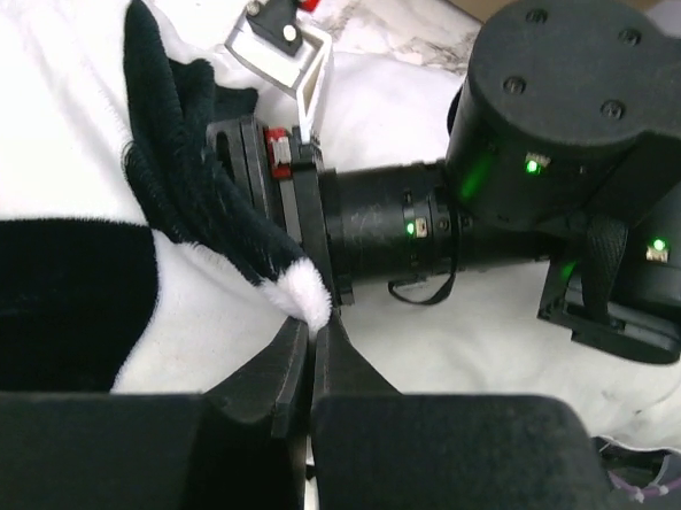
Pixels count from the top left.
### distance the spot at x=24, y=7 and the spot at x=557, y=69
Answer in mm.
About 240 mm.

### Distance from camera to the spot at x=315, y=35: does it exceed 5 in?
Yes.

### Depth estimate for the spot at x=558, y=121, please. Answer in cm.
About 12.1 cm.

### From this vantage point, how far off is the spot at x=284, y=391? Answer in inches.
About 3.1 in.

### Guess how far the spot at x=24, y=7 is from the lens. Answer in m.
About 0.215 m.

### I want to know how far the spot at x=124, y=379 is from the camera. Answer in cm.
About 19.4 cm.

